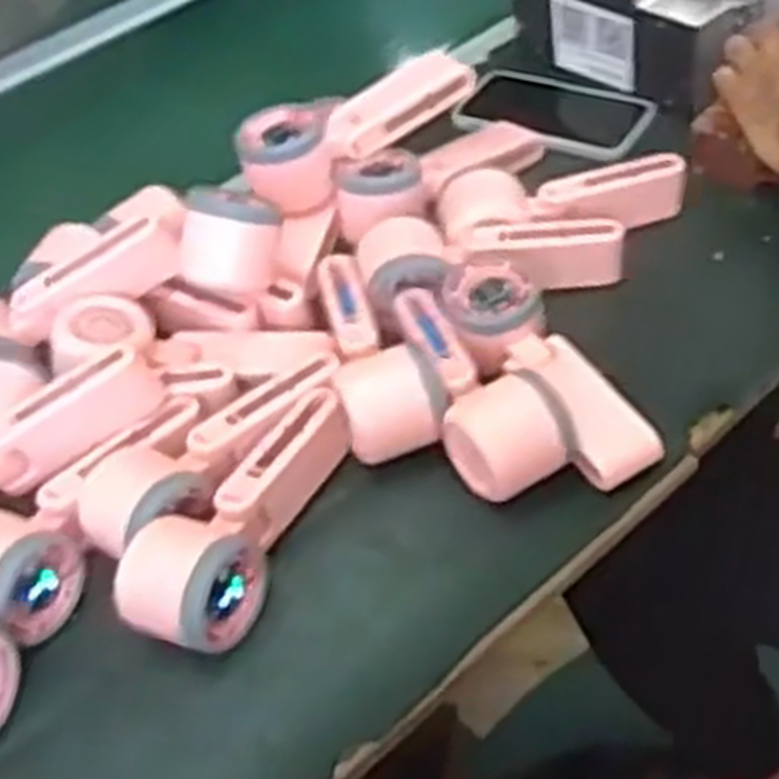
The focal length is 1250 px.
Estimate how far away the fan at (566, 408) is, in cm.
70.2
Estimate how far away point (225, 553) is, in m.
0.645
